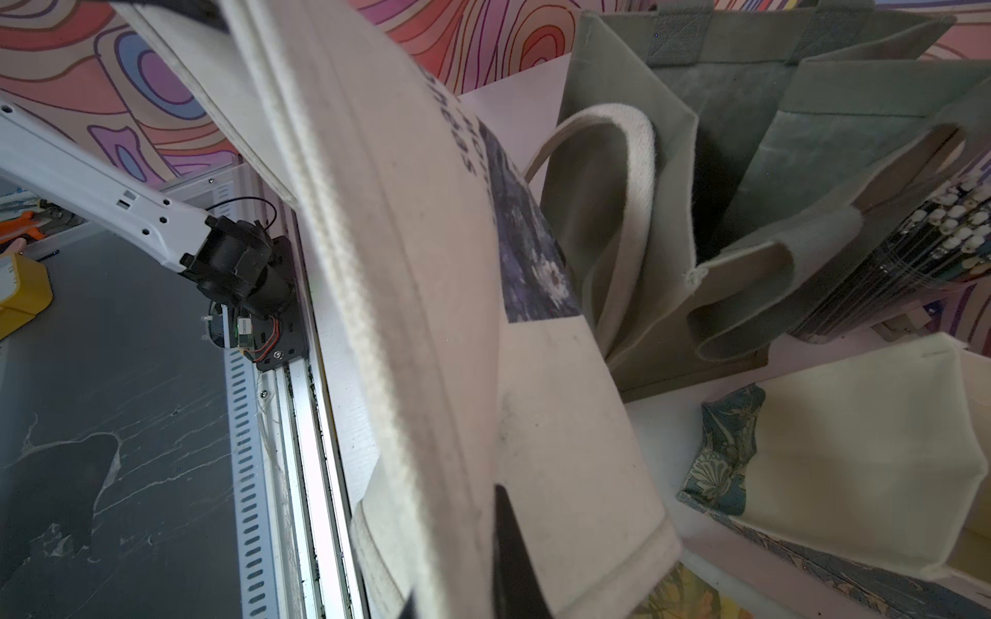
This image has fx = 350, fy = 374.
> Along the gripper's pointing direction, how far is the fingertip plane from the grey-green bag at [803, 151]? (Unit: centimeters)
Roughly 21.3 centimeters
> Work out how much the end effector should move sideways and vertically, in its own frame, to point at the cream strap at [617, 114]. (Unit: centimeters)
8.2 centimeters to the right, 9.3 centimeters up
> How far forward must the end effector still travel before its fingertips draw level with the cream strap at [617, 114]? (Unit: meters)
Roughly 0.177 meters
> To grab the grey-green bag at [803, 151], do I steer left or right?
Right
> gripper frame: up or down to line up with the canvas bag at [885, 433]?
Down
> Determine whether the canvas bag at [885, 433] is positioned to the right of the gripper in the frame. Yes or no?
Yes
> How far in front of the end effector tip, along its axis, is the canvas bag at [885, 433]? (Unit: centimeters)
Roughly 9.6 centimeters
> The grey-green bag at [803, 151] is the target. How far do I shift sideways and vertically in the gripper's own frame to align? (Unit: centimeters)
23.4 centimeters to the right, 7.1 centimeters up
